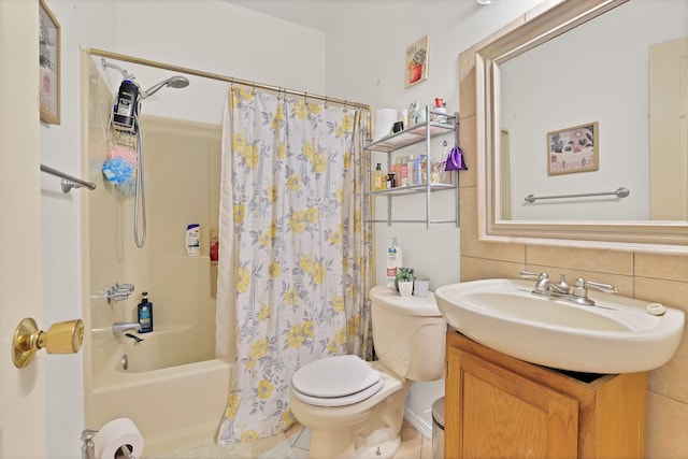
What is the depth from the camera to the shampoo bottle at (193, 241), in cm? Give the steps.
Edges: (192, 223), (192, 256)
True size across the line of sight ≈ 23.0 cm
Size in the image = 256 − 223 = 33 px
Focal length ≈ 320 px
Distance from the camera = focal length × true size / size in the image = 320 × 23.0 / 33 = 223.0 cm
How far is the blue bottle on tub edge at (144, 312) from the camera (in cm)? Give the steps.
Edges: (145, 291), (145, 333)
True size across the line of sight ≈ 27.2 cm
Size in the image = 333 − 291 = 42 px
Distance from the camera = focal length × true size / size in the image = 320 × 27.2 / 42 = 207.2 cm
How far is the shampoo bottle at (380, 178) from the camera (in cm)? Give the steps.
Edges: (379, 162), (379, 190)
True size across the line of sight ≈ 15.8 cm
Size in the image = 190 − 162 = 28 px
Distance from the camera = focal length × true size / size in the image = 320 × 15.8 / 28 = 180.6 cm
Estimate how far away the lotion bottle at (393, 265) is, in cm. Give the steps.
Edges: (395, 237), (393, 287)
True size across the line of sight ≈ 27.4 cm
Size in the image = √((395 − 393)² + (287 − 237)²) = 50 px
Distance from the camera = focal length × true size / size in the image = 320 × 27.4 / 50 = 175.4 cm
